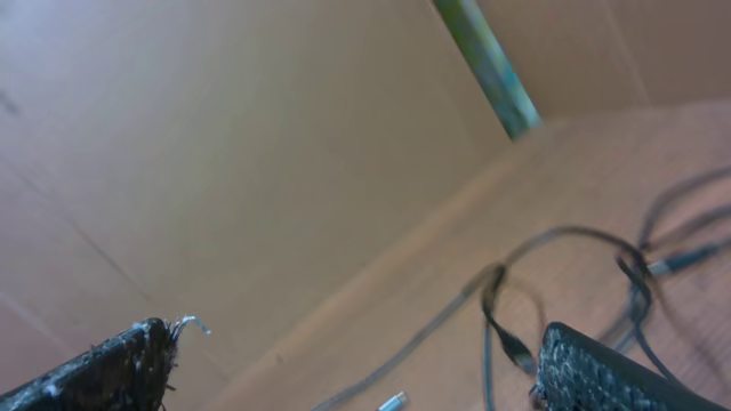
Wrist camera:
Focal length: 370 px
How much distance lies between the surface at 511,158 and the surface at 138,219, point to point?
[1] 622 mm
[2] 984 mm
1

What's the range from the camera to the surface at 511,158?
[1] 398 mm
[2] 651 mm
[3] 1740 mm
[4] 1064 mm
2

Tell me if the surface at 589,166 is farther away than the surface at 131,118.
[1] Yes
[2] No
2

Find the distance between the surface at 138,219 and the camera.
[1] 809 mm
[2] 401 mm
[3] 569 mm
3

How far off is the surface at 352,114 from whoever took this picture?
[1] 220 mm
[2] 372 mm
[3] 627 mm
3

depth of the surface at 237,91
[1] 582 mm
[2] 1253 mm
1

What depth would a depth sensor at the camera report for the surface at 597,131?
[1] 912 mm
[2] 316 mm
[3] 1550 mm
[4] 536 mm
4

